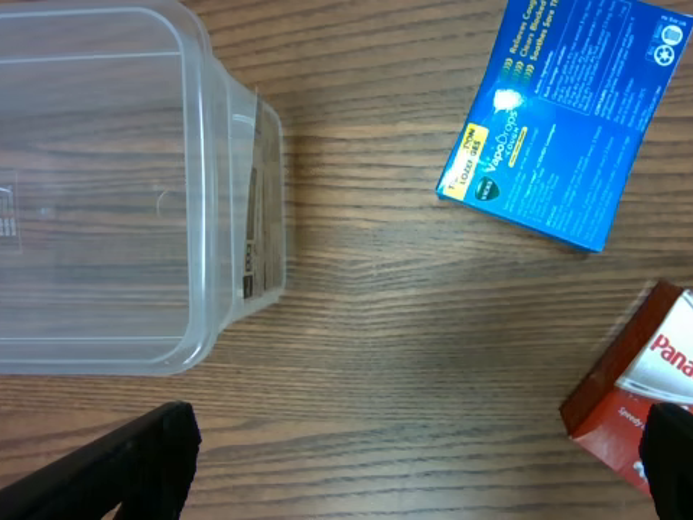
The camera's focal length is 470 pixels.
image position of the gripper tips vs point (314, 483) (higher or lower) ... Higher
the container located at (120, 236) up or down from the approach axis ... Down
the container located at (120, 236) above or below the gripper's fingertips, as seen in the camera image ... Above
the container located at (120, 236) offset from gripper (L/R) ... Left by 17.4 centimeters
